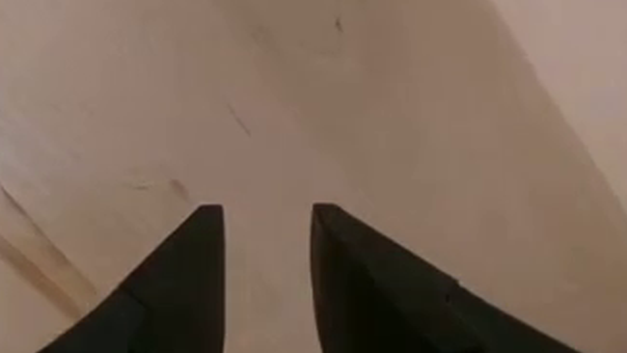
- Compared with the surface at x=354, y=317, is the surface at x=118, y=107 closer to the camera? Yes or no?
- no
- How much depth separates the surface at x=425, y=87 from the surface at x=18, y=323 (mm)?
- 34 mm
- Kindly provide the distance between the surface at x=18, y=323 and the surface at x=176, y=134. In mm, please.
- 89 mm
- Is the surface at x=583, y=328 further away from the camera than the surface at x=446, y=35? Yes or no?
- yes
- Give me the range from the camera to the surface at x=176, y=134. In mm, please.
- 170 mm
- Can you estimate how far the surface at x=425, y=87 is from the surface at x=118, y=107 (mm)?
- 82 mm
